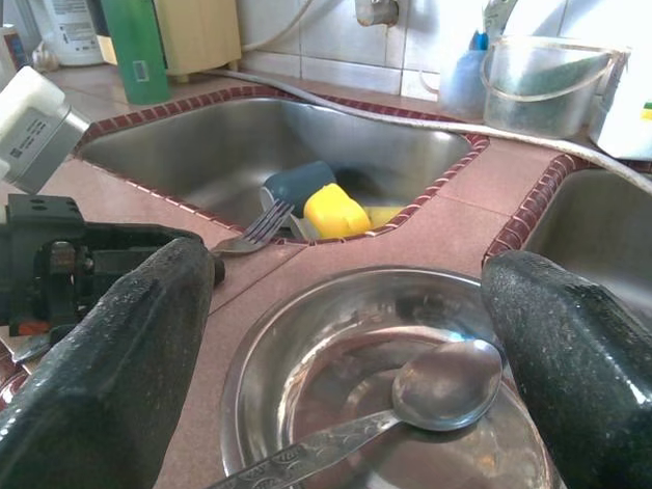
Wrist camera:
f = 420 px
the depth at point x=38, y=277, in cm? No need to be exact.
The camera is 17 cm from point x=38, y=277.
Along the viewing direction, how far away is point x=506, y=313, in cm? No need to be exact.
About 9 cm.
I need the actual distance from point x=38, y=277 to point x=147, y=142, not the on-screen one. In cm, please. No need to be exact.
Roughly 43 cm.
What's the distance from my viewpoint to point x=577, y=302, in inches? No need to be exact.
Its depth is about 3 in.
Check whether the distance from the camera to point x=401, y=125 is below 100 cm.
yes
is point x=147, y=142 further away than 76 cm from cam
no
